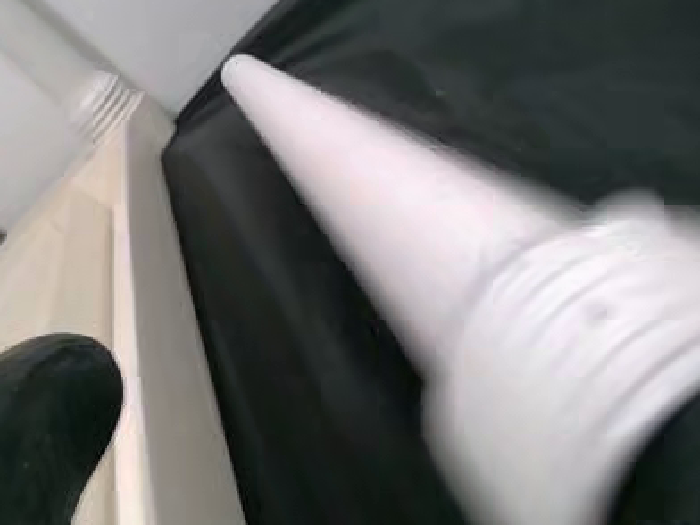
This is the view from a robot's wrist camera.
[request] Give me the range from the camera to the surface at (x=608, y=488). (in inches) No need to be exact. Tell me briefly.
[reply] The estimated depth of the surface at (x=608, y=488) from the camera is 3 inches.
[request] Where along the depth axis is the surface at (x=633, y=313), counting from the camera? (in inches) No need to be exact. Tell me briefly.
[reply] Seen from the camera, the surface at (x=633, y=313) lies at a depth of 3 inches.
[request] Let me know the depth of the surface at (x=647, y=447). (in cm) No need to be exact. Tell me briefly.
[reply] The z-distance from the camera to the surface at (x=647, y=447) is 7 centimetres.
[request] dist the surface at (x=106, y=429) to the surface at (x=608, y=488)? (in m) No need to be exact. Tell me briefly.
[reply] Taking depth into account, the surface at (x=106, y=429) and the surface at (x=608, y=488) are 0.06 metres apart.
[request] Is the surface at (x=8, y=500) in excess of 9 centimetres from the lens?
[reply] No
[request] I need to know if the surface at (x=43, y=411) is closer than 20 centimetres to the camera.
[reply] Yes
